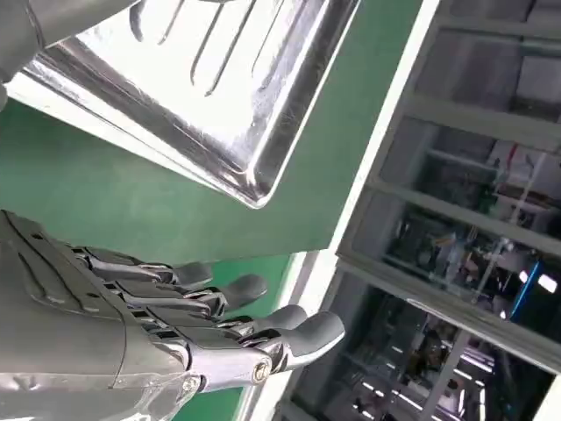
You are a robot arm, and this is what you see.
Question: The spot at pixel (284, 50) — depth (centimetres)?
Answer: I'd estimate 24.9 cm.

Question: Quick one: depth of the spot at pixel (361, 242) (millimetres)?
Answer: I'd say 3097 mm.

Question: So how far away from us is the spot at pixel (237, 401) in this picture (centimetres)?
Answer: Maybe 78.3 cm.

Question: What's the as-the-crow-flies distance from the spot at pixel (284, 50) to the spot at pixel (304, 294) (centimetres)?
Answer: It's about 268.7 cm.

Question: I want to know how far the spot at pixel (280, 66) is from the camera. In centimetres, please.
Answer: Depth: 25.2 cm.

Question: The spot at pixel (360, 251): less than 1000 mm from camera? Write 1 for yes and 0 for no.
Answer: 0

